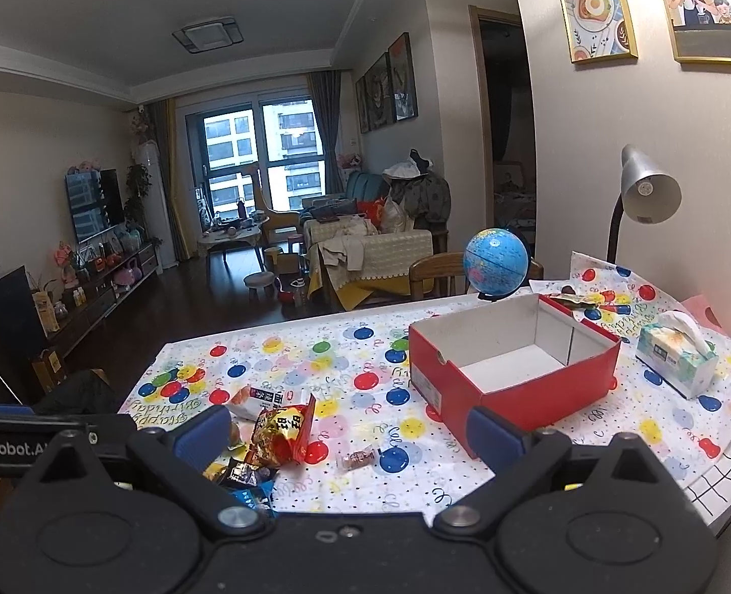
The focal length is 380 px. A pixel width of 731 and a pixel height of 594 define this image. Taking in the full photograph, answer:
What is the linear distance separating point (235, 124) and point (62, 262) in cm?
299.7

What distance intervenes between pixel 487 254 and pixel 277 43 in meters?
4.12

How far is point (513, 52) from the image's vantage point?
3669mm

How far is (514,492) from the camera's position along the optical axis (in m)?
0.06

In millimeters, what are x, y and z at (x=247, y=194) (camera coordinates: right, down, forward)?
(-1592, -1409, 4838)

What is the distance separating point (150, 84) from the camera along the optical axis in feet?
11.87

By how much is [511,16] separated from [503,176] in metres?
3.11

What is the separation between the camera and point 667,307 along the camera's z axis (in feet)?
2.18

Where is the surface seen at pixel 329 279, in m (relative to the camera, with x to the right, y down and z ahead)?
(-0.218, -0.110, 2.295)

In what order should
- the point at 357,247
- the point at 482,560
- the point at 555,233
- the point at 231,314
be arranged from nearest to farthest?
the point at 482,560
the point at 555,233
the point at 357,247
the point at 231,314

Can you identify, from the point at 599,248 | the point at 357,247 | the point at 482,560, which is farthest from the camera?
the point at 357,247

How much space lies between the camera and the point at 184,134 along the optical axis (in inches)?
170.00

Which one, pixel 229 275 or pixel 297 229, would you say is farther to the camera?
pixel 297 229

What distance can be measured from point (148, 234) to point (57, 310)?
223.4cm

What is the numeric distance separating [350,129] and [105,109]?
316.3 centimetres

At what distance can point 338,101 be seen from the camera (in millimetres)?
4491

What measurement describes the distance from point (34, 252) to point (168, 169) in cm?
249.1

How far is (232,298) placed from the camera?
10.459 feet

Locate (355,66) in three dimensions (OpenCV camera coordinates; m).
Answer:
(-0.097, -2.821, 4.000)

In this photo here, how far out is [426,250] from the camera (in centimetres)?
232.0

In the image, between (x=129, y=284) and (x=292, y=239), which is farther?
(x=292, y=239)

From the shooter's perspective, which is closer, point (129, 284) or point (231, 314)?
point (231, 314)

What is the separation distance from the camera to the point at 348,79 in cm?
439.3
